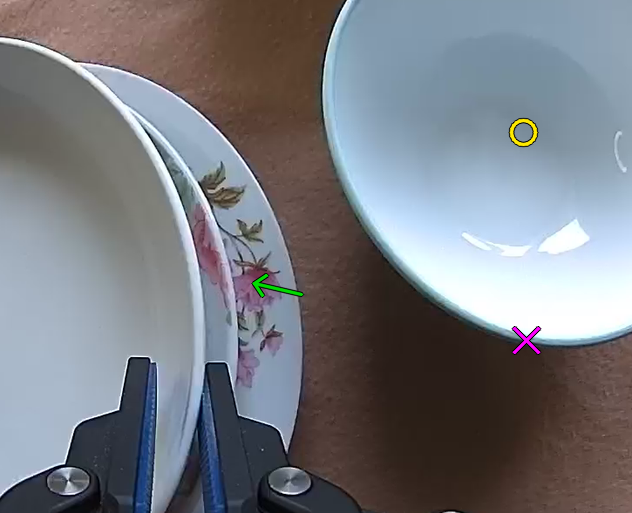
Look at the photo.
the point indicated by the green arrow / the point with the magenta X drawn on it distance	7.5 cm.
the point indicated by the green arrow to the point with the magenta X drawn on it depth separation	4.0 cm.
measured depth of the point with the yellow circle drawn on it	15.6 cm.
